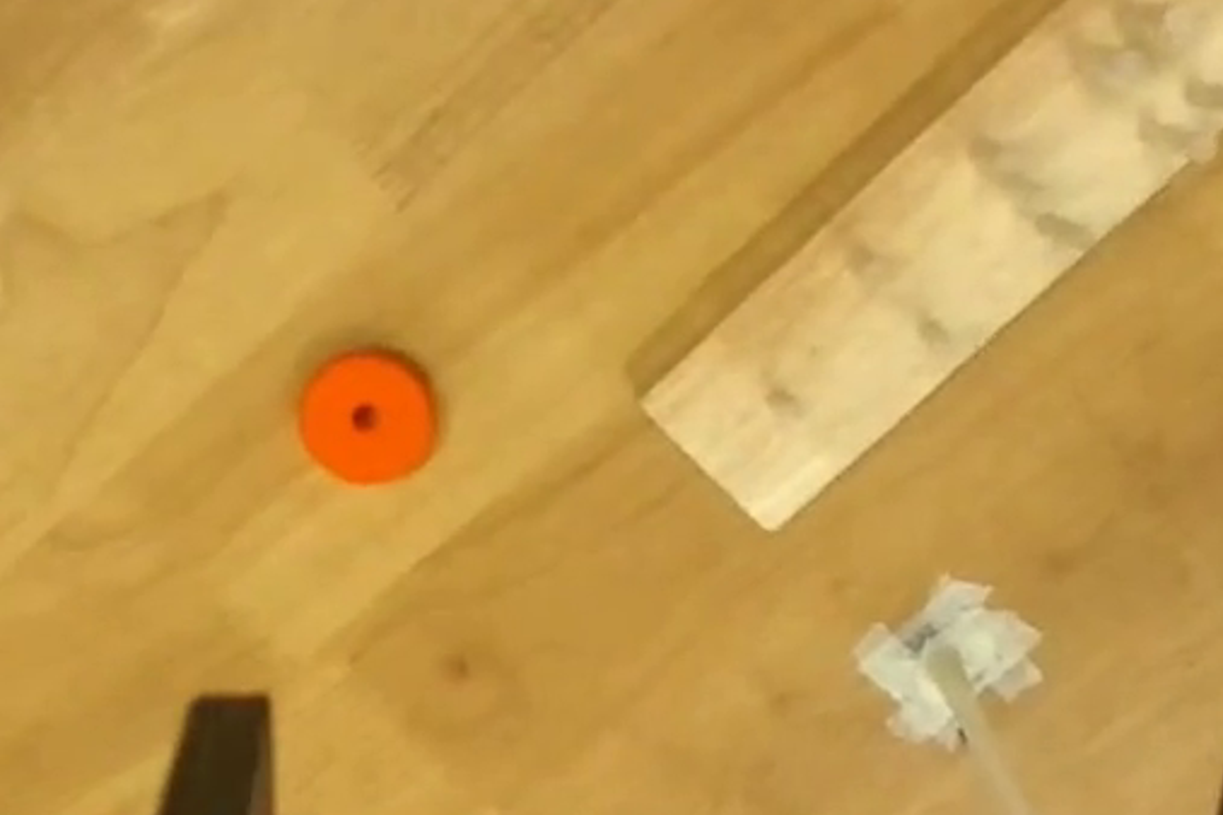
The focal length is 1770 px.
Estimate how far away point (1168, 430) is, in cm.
48.9
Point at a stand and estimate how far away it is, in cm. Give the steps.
Position in the image: (1033, 162)
Edges: (960, 94), (1096, 244)
Apparent span = √((1096 - 960)² + (244 - 94)²) = 202 px
Physical span ≈ 5.4 cm
Depth = focal length · physical span / apparent span = 1770 · 5.4 / 202 = 47.3 cm
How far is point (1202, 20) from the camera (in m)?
0.448
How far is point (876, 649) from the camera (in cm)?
51.2
